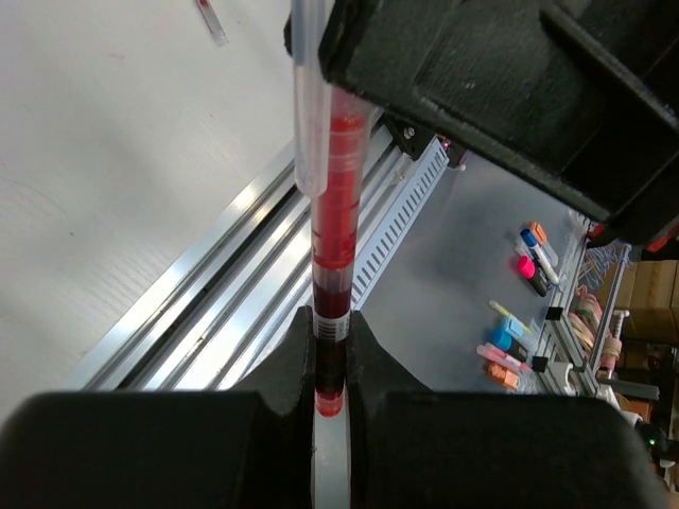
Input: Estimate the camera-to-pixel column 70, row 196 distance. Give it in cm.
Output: ~26.7 centimetres
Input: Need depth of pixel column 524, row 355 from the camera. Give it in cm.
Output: ~68.0 centimetres
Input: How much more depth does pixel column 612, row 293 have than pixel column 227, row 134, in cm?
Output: ~179.3 centimetres
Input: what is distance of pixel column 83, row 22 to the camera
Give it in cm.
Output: ~27.6 centimetres
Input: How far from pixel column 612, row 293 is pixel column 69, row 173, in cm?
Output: ~247.1 centimetres
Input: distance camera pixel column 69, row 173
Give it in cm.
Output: ~26.7 centimetres
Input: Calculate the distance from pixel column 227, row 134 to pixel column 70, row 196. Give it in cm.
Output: ~13.0 centimetres
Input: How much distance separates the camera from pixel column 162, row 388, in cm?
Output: ~30.3 centimetres
